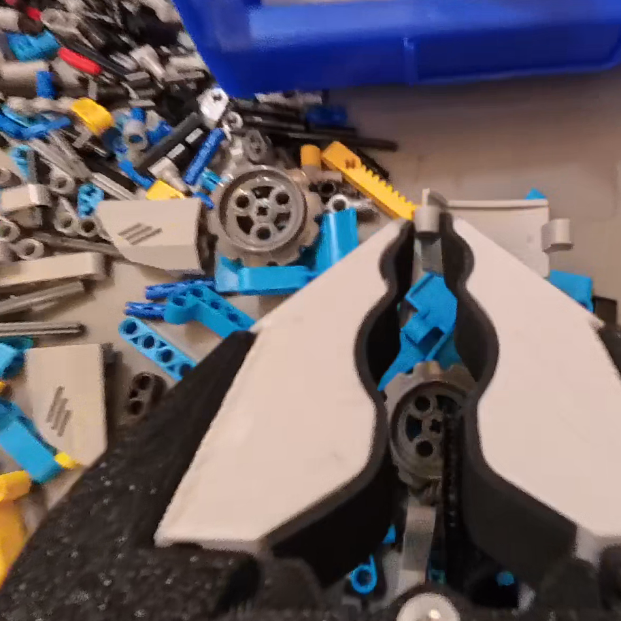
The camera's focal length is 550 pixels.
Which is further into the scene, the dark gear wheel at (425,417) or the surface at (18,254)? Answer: The surface at (18,254), it's more distant.
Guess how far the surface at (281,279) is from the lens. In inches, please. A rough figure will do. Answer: It's roughly 8 inches from the lens.
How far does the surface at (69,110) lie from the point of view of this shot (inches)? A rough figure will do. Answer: 9 inches from the camera.
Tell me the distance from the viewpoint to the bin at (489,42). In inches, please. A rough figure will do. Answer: Close to 7 inches.
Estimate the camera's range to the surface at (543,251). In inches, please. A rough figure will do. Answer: Around 6 inches.
